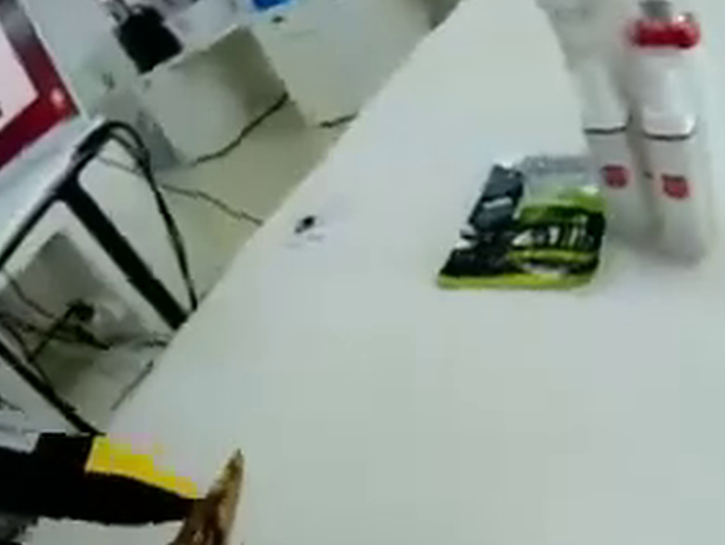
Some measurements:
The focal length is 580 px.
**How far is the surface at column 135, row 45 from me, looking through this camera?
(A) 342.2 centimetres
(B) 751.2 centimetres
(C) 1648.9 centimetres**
(A)

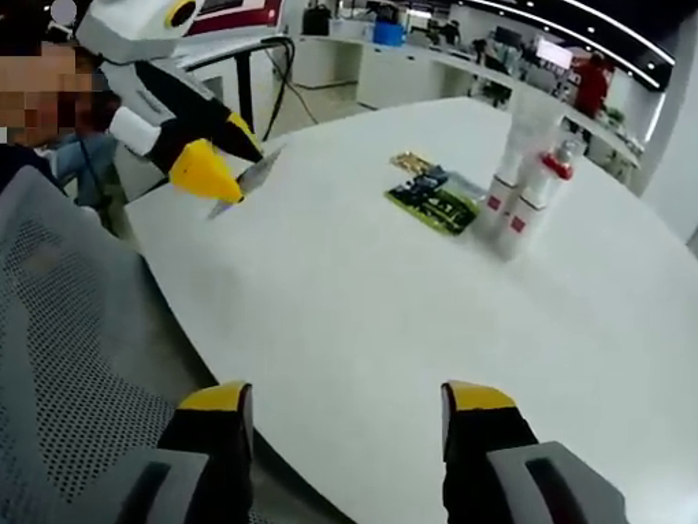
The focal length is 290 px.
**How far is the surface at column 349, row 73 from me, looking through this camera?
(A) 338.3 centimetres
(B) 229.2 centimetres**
(A)

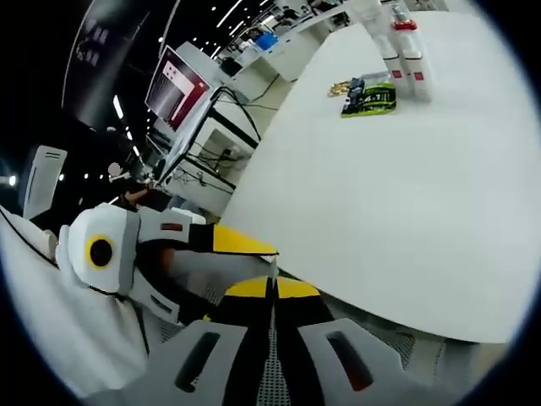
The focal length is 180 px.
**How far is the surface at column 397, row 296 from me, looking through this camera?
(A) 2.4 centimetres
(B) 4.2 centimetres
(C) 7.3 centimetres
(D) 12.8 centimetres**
(D)

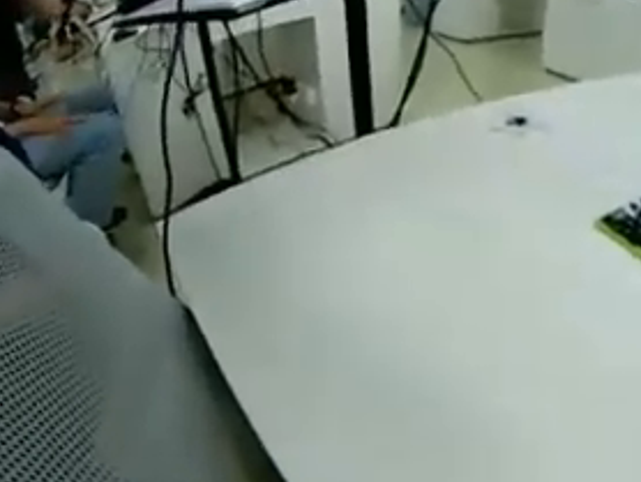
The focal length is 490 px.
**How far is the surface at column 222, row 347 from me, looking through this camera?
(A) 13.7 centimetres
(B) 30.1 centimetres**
(B)

